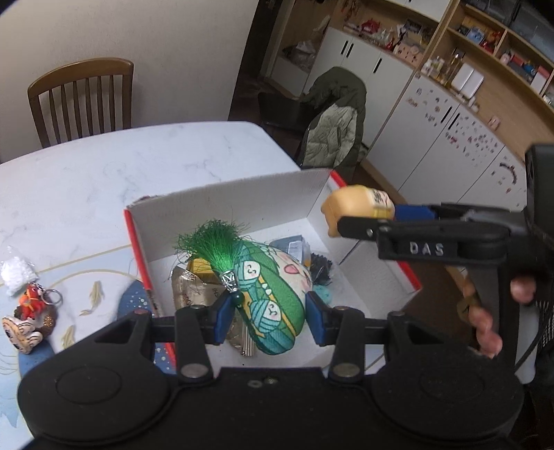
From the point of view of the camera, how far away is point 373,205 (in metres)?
0.215

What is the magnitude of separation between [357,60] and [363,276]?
212.8 cm

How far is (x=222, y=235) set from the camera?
15.9 centimetres

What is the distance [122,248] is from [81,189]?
0.498 ft

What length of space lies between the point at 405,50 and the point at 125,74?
2014mm

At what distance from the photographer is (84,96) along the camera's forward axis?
0.717 m

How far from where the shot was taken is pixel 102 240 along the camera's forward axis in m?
0.306

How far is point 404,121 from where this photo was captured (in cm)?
160.1

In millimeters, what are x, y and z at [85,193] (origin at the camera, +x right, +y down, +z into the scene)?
(-307, -71, 339)

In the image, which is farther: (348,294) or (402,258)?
(348,294)

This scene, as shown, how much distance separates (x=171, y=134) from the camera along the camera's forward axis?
0.481m

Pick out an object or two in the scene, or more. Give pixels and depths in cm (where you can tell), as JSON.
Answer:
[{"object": "crinkled gold-brown foil wrapper", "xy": [188, 290], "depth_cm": 26.5}, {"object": "silver bead", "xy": [230, 281], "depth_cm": 13.9}, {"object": "round patterned charm", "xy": [29, 311]}, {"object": "small white crinkled bag", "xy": [17, 273]}, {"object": "white marble-pattern table", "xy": [103, 172], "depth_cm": 37.4}, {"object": "yellow packet", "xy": [199, 266]}]

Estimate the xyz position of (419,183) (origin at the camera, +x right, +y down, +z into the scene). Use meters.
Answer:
(1.086, -0.387, 1.662)

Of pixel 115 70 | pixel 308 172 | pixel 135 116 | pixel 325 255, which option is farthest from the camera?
pixel 135 116

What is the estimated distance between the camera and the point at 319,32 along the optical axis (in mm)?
1905

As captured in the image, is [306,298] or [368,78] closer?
[306,298]

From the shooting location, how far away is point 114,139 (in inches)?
16.85

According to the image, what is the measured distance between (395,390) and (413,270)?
5.617 feet
